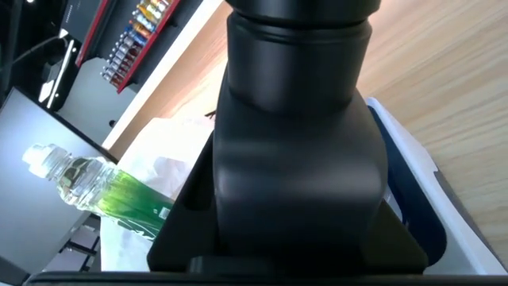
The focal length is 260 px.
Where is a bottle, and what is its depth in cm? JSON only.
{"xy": [96, 187], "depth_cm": 32.1}
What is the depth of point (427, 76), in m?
0.228
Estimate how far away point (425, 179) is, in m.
0.112
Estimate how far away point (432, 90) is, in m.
0.215
